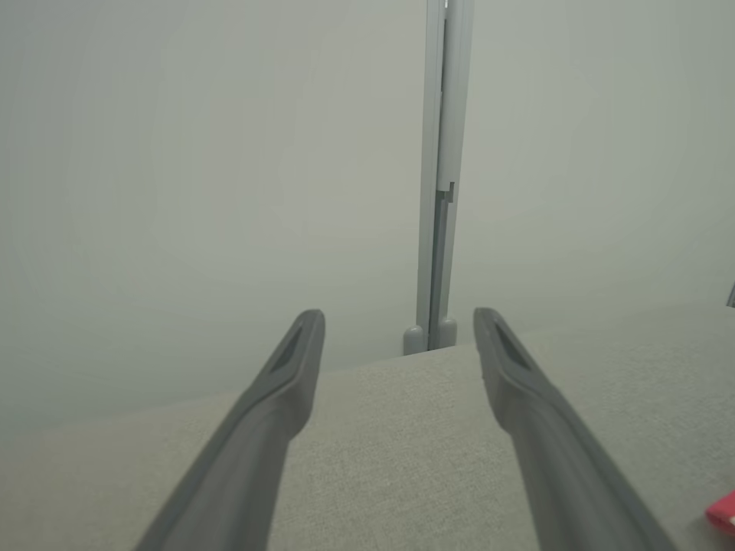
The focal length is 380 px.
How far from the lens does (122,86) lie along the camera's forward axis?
0.468 meters

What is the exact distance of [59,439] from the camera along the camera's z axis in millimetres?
307

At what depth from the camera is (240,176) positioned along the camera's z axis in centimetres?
53.7

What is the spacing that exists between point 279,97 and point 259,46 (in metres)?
0.063

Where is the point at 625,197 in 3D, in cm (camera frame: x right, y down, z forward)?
(55.7, -17.2, 74.8)

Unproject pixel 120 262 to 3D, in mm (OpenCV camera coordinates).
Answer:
(-328, -18, 524)

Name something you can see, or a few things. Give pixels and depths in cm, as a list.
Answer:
- pale upright post (440, 176): 63.6 cm

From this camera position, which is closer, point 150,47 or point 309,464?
point 309,464

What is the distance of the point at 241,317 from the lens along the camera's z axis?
0.596 metres

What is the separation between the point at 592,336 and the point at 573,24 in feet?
1.770

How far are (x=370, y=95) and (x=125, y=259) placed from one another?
0.409m

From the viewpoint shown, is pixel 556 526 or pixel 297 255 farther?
pixel 297 255

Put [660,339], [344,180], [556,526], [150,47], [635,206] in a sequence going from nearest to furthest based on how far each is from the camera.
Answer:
[556,526], [660,339], [150,47], [344,180], [635,206]

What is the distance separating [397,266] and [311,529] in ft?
1.576

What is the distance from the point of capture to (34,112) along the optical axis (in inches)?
17.68

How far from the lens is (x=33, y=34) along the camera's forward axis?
0.428m

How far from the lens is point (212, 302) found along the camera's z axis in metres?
0.576

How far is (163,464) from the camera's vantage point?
10.74 inches
